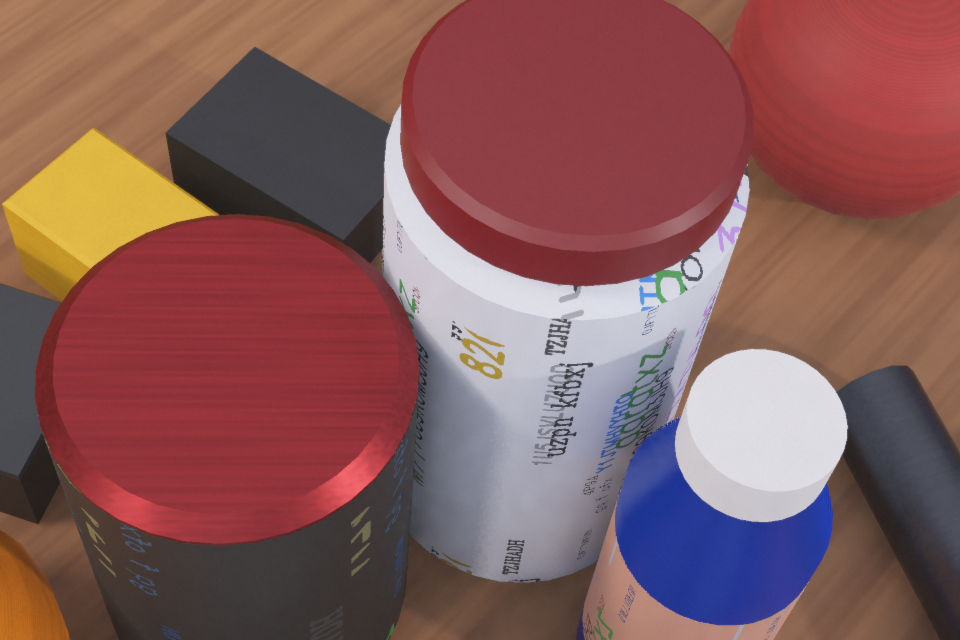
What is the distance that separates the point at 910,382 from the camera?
0.409 m

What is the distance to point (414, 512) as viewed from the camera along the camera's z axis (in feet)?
1.261

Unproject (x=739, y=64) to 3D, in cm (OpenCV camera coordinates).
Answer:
(7.2, -7.1, 43.7)

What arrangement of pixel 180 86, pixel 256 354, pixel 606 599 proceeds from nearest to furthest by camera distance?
pixel 256 354, pixel 606 599, pixel 180 86

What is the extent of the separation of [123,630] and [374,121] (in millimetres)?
162

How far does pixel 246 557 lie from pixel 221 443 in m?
0.022

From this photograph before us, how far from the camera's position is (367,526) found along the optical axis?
0.309 meters

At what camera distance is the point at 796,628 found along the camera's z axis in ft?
1.303

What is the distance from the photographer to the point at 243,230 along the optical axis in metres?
0.318

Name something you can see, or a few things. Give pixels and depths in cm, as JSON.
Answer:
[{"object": "bottle", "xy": [722, 508], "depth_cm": 29.3}, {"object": "block", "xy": [284, 153], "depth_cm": 43.5}]

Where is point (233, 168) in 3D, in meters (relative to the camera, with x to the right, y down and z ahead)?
(-0.068, -0.042, 0.431)

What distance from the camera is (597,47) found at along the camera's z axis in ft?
0.973

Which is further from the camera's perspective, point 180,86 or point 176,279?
point 180,86

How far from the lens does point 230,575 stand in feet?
0.978

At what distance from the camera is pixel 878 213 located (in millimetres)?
438

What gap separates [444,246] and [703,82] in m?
0.058

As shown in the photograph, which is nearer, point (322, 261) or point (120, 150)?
point (322, 261)

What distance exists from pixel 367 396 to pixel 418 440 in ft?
0.183
